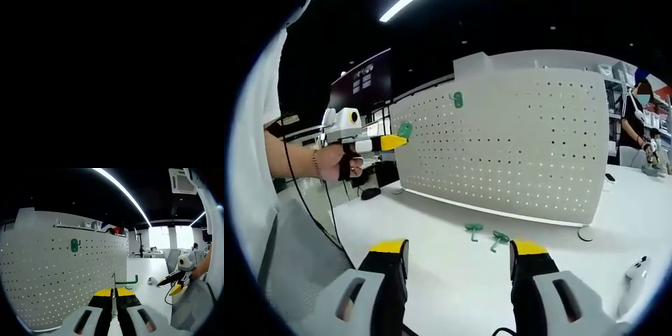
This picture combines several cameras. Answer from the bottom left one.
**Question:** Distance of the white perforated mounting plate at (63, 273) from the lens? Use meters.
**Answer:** About 0.190 meters

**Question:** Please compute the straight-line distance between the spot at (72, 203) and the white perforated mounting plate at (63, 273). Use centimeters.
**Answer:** About 278.2 centimeters

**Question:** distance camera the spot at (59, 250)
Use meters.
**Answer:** About 0.181 meters

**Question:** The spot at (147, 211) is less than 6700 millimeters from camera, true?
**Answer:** Yes

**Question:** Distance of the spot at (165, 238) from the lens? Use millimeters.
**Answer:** About 4481 millimeters

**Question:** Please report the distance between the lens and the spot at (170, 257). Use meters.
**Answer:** About 1.040 meters

